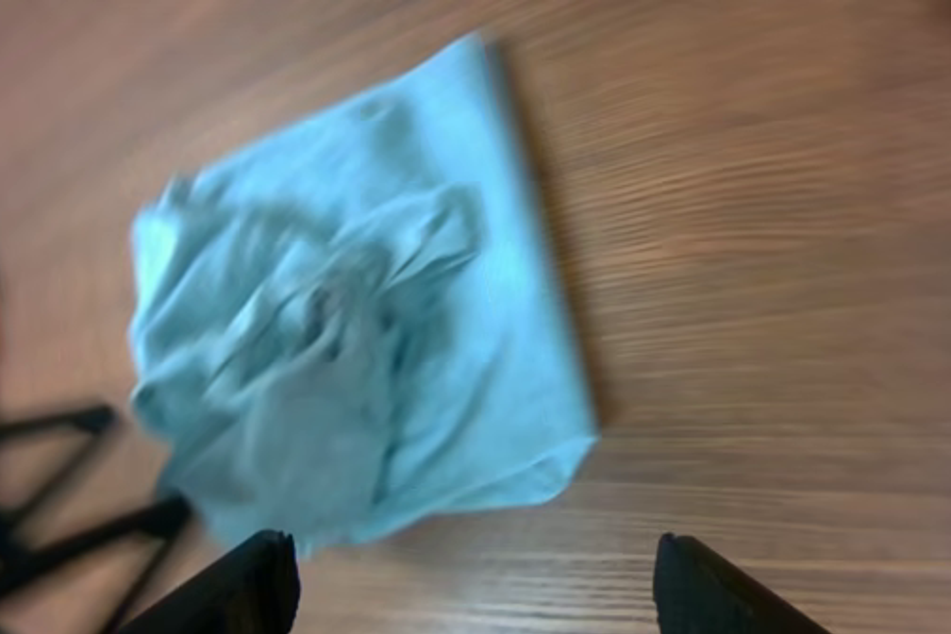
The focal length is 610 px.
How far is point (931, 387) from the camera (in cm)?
21.0
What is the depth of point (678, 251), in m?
0.25
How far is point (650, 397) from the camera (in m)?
0.26
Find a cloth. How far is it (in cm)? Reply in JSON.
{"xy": [361, 397], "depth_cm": 28.5}
